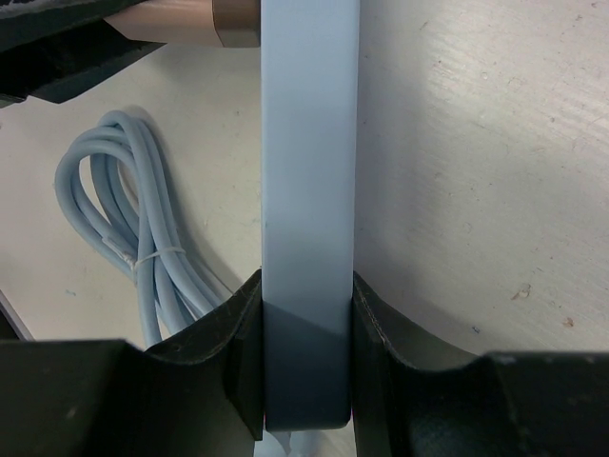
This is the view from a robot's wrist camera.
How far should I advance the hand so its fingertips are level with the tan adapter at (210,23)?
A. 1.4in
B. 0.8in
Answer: A
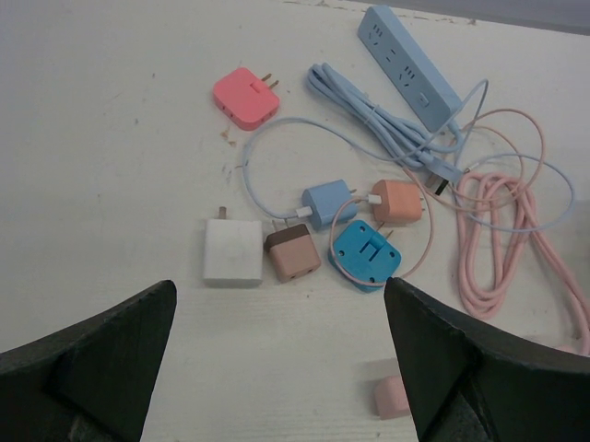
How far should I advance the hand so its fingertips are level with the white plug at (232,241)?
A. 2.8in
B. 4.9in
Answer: B
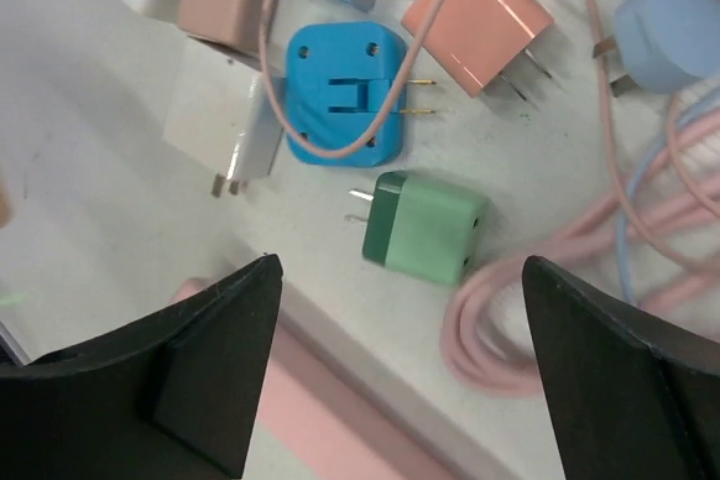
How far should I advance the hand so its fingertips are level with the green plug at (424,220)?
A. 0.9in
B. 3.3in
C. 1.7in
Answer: C
